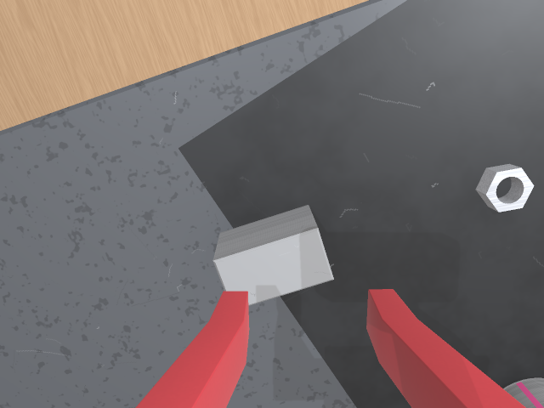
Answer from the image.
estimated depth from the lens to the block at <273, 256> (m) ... 0.178
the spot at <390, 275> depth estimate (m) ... 0.221
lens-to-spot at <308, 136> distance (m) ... 0.201
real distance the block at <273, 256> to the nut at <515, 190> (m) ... 0.121
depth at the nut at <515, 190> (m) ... 0.207
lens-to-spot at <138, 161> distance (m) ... 0.203
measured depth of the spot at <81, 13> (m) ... 0.847
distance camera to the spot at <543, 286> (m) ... 0.225
